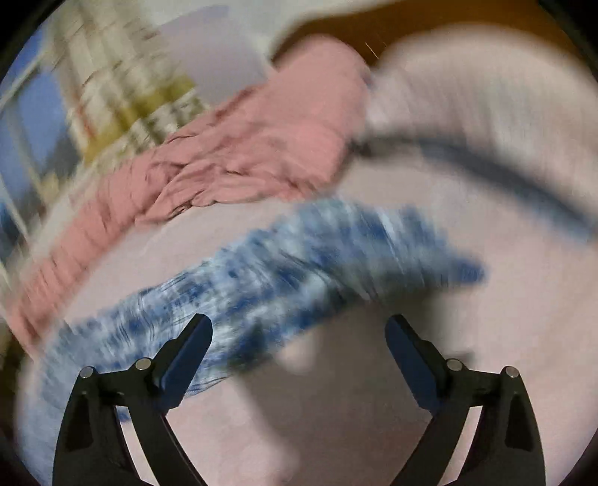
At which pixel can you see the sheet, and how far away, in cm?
(373, 386), 11.8 cm

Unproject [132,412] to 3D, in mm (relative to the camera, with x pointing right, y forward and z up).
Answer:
(-47, 40, -46)

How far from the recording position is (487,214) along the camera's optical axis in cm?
15.8

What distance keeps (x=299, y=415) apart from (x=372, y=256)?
120mm

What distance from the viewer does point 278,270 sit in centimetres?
20.1

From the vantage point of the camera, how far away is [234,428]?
0.410ft

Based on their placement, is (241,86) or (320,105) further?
(241,86)

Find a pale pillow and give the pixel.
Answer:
(486, 94)

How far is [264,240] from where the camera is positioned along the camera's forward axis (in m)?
0.204

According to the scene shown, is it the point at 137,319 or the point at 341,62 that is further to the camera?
the point at 341,62

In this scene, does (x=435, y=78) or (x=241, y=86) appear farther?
(x=241, y=86)

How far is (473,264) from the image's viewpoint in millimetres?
132

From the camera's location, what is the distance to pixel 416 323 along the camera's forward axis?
0.440ft

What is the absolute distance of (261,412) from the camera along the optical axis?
130mm

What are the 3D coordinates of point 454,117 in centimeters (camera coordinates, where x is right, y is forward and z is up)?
(15.4, 15.7, 13.2)

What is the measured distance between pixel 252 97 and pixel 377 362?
475mm

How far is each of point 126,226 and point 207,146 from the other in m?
0.495

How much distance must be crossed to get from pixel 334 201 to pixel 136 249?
51.0 centimetres

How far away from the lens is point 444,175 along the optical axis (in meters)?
0.215

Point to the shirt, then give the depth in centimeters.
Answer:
[299, 269], 19.1 centimeters
